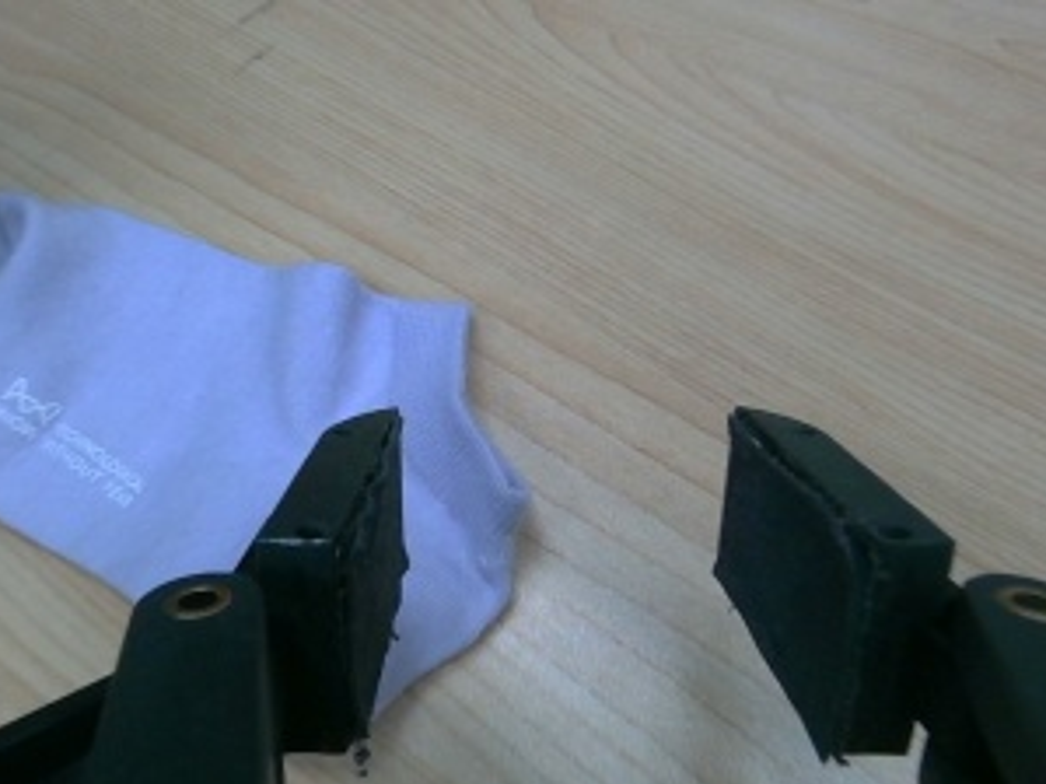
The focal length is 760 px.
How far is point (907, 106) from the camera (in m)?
0.194
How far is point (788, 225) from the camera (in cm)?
17.8
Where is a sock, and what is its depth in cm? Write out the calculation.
Location: (159, 400)
Edge pixels: (123, 594), (280, 266)
Apparent size = sqrt((280 - 123)^2 + (594 - 266)^2) = 364 px
Actual size: about 8.3 cm
Depth = focal length * actual size / apparent size = 760 * 8.3 / 364 = 17.3 cm
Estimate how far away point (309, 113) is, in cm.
22.2
